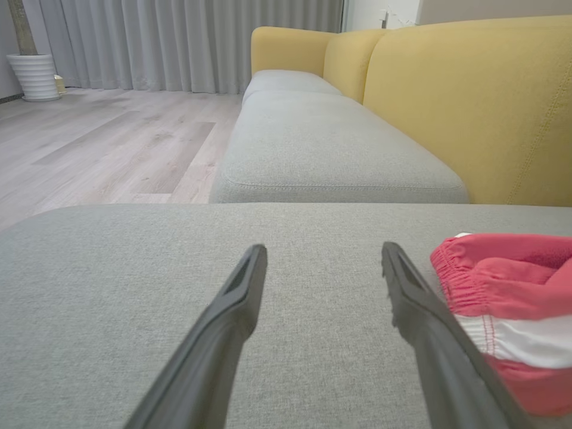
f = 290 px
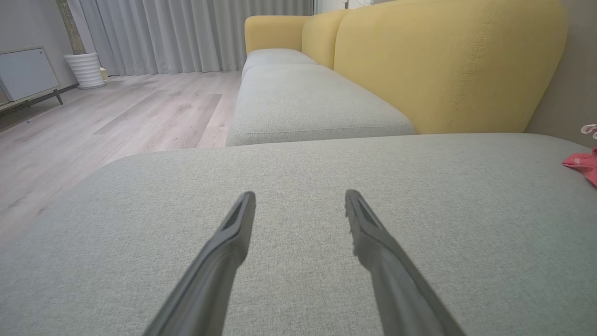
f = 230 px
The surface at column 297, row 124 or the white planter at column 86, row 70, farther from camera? The white planter at column 86, row 70
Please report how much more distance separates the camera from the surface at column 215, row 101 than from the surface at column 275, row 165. Approx. 1.65 metres
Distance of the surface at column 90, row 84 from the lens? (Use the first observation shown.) Approx. 3.43 metres
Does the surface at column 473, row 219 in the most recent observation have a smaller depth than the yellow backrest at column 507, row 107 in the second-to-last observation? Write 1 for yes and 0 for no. 1
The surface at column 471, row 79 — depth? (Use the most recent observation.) Approx. 0.56 metres
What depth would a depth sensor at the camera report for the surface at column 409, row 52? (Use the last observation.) Approx. 0.74 metres
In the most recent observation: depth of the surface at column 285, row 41 Approx. 2.52 metres
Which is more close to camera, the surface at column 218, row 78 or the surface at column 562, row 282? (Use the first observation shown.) The surface at column 562, row 282
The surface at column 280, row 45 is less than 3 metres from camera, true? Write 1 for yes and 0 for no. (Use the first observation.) 1
